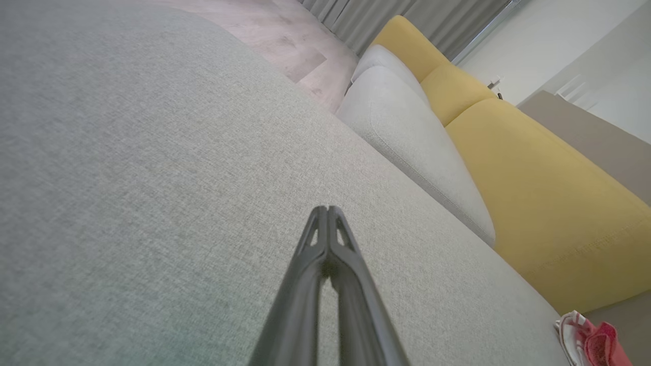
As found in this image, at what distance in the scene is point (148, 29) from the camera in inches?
9.16

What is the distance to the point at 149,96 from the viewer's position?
175 mm

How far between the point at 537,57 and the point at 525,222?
1697 mm

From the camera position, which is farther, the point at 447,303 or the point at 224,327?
the point at 447,303

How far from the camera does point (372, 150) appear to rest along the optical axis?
393mm

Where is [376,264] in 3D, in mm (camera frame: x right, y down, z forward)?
(43, 60, 209)

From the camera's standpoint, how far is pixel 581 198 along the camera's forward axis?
0.670 metres

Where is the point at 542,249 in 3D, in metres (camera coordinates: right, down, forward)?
(0.613, 0.159, 0.678)

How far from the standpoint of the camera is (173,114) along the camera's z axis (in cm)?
17.7

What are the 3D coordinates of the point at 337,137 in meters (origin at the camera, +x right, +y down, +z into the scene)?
(0.017, -0.075, 0.329)

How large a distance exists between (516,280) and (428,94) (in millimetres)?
2007

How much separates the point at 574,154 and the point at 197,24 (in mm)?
1141

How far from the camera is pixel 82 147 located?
0.127 meters

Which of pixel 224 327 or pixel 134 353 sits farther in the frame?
pixel 224 327

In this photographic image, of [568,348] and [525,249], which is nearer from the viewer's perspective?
[568,348]

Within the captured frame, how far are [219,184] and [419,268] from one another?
199mm

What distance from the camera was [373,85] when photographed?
0.980 meters

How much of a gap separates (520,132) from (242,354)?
1289mm

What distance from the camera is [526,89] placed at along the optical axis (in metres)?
1.606

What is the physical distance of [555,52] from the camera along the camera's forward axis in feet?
5.175

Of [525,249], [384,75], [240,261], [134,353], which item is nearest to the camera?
[134,353]

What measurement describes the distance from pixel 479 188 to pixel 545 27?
1.905 meters

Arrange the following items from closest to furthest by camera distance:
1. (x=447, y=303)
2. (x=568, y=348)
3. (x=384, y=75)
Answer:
1. (x=447, y=303)
2. (x=568, y=348)
3. (x=384, y=75)
